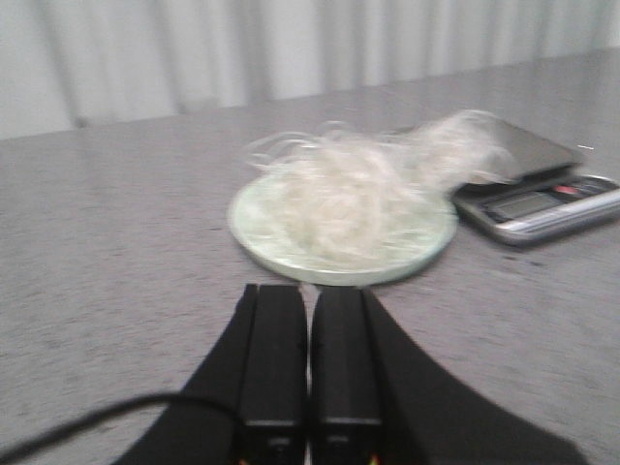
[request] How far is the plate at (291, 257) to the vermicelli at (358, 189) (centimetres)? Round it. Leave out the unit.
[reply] 7
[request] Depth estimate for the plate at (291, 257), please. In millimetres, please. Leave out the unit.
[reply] 353
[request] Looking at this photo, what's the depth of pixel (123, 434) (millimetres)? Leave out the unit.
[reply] 245
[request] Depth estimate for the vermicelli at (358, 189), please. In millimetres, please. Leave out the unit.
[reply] 340
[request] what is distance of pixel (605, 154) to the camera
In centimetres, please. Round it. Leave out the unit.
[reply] 53
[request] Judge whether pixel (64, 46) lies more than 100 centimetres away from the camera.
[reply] no
